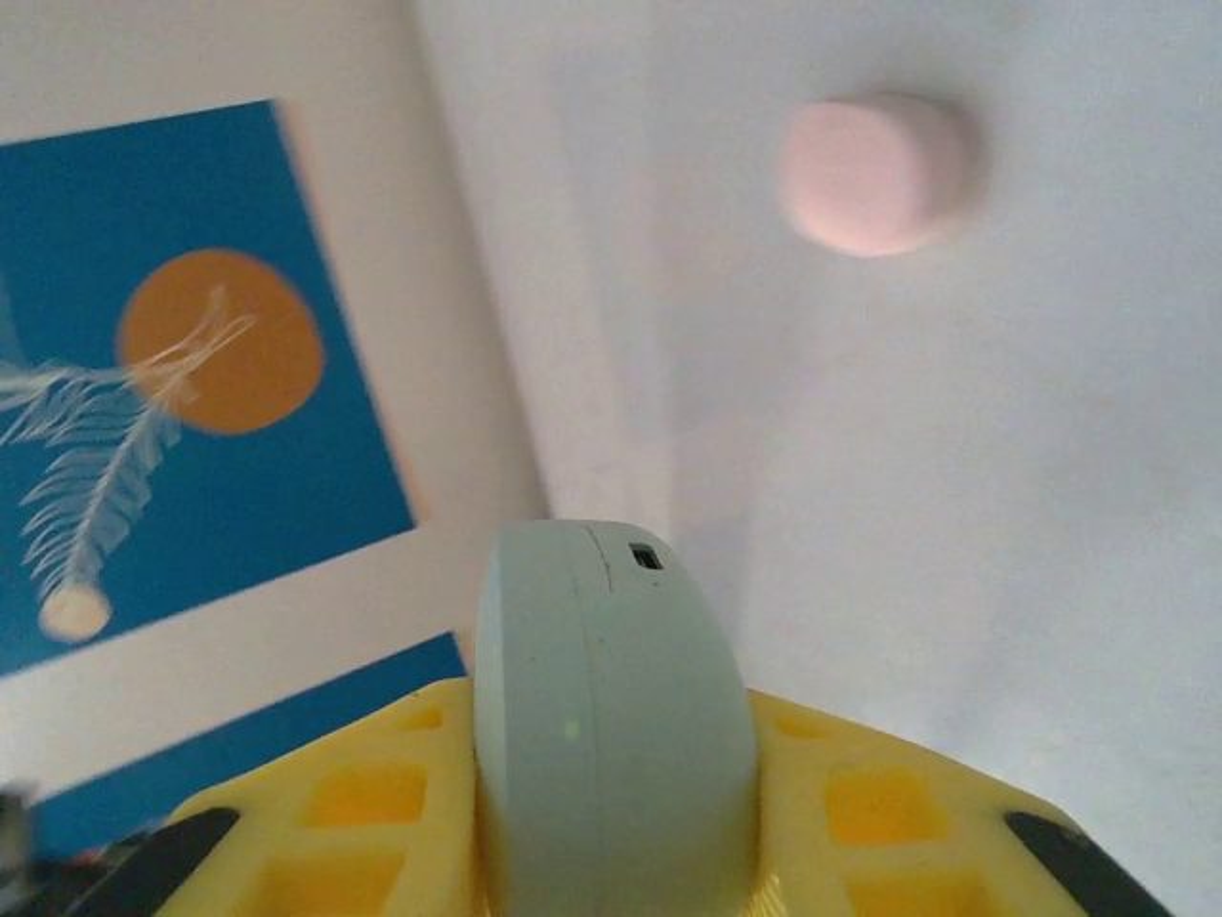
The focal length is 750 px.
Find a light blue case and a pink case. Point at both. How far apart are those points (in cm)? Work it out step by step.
Light blue case: pixel (602, 717), depth ≈ 7.0 cm
Pink case: pixel (877, 172), depth ≈ 19.8 cm
Gap in the image plane ≈ 12.3 cm
Depth gap = 19.8 - 7.0 = 12.8 cm
Straight-line distance = √(gap in the image plane² + depth gap²) = √(12.3² + 12.8²) = 17.8 cm
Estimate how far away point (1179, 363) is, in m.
0.168
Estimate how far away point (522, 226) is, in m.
0.555
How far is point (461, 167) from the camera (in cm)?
64.8
